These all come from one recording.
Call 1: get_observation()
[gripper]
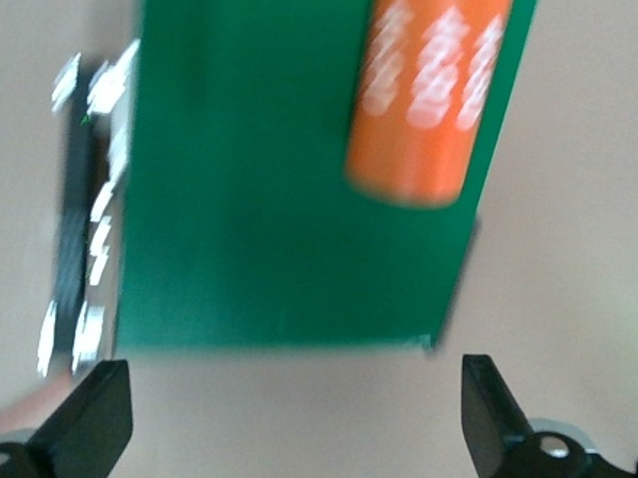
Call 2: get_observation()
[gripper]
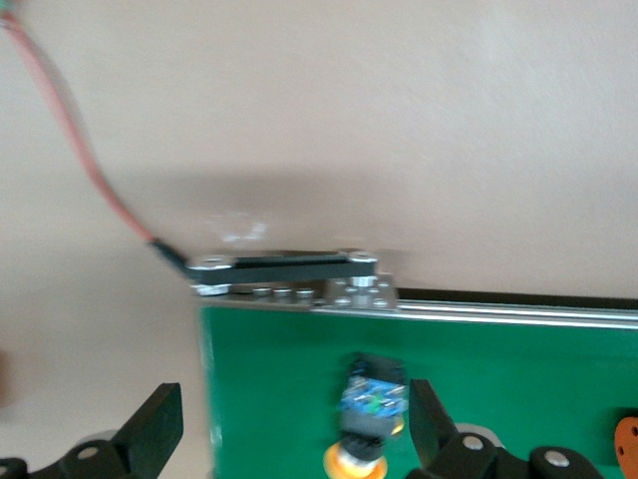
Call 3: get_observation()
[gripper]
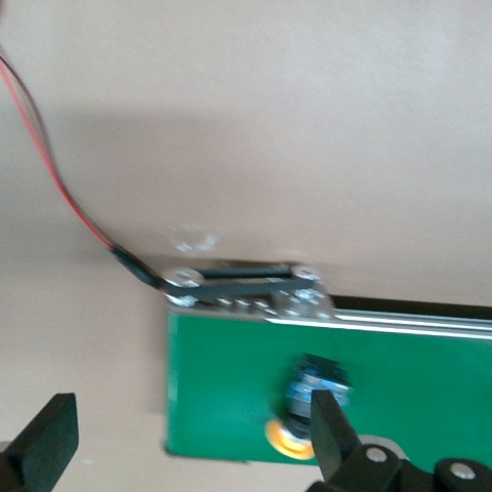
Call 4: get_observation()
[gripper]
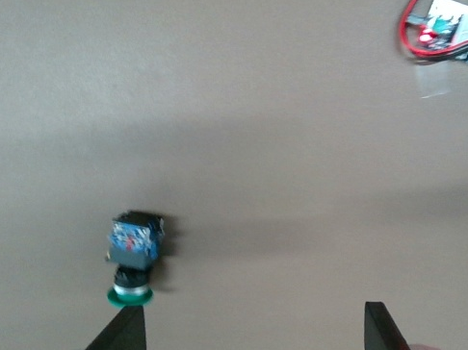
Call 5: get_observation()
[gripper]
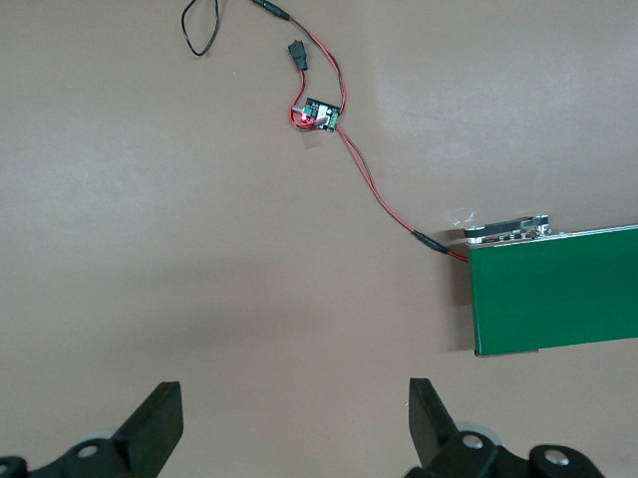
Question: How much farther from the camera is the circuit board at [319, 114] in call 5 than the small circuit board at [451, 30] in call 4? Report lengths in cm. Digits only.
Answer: 27.5

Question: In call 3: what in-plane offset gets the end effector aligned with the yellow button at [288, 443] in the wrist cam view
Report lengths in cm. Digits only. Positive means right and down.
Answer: (+6.7, +11.8)

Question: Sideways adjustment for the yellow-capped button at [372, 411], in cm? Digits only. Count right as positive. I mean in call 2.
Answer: +4.2

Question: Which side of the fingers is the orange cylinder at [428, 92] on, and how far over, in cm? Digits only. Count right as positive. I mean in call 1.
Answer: +4.4

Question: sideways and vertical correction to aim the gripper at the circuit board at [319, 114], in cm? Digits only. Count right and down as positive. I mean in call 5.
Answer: (+0.6, -20.8)

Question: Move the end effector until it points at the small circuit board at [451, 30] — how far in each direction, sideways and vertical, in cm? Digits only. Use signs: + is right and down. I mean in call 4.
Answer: (+13.2, -15.4)

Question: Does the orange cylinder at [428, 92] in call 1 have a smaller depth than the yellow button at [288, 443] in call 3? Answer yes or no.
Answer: yes

